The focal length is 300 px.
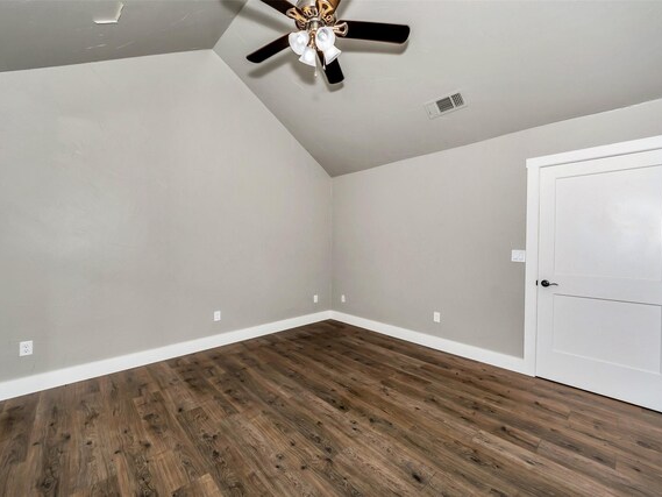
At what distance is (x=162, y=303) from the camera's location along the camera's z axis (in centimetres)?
341

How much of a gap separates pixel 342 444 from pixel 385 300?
98.1 inches

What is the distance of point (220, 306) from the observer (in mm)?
3852

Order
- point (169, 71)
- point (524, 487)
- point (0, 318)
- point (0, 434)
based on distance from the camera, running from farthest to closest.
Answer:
point (169, 71) > point (0, 318) > point (0, 434) > point (524, 487)

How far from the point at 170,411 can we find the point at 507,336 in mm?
3267

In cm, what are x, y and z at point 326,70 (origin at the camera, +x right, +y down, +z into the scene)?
(-4, -148, 248)

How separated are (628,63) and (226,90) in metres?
3.95

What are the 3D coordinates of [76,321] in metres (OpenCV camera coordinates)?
(-2.49, 0.71, 2.92)

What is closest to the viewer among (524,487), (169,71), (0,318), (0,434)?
(524,487)

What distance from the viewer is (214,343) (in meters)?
3.78

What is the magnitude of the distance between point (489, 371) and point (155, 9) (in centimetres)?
456

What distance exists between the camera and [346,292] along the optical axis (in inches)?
193

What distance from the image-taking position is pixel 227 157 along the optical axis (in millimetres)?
3891

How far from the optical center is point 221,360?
11.1 feet

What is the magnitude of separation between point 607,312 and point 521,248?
86 cm

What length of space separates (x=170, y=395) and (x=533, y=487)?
108 inches

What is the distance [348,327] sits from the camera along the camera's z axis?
4.64 m

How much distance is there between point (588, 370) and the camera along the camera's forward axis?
2690mm

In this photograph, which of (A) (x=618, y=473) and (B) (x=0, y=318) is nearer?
(A) (x=618, y=473)

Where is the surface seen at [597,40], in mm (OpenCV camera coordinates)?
(1890, -1477, 2098)

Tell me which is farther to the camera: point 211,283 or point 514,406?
point 211,283

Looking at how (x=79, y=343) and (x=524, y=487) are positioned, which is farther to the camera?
(x=79, y=343)

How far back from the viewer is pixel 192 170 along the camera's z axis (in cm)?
361
